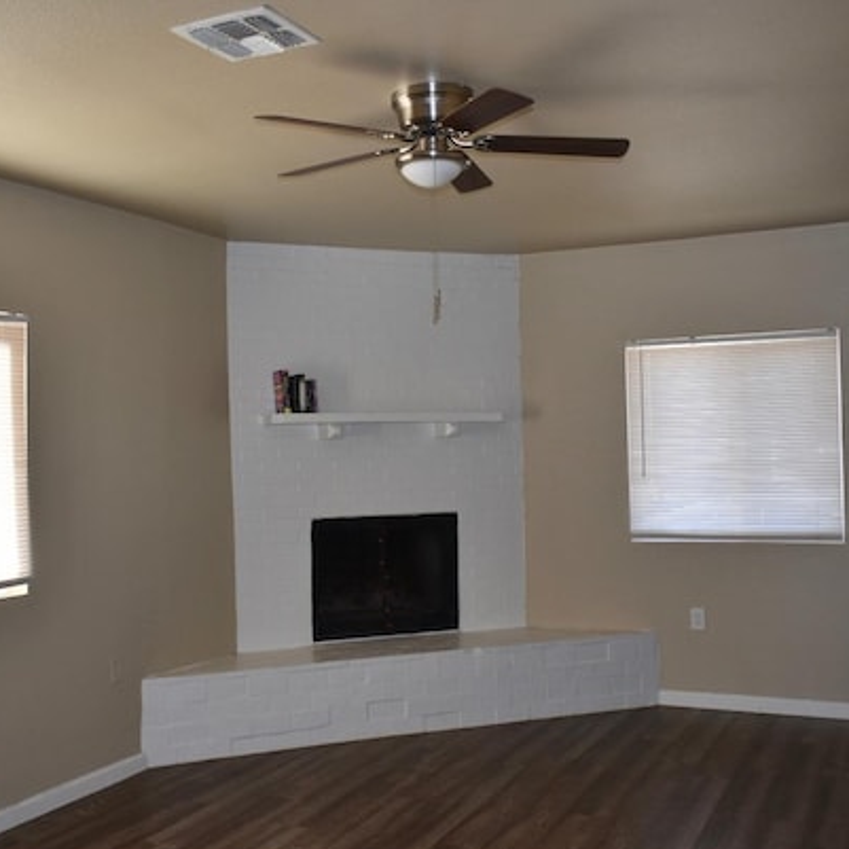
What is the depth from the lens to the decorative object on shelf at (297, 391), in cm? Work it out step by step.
Opposite edges: (272, 390), (316, 390)
Real size across the line of sight ≈ 25.0 cm
Apparent size = 316 - 272 = 44 px
Focal length ≈ 1030 px
Depth = focal length · real size / apparent size = 1030 · 25.0 / 44 = 585.2 cm
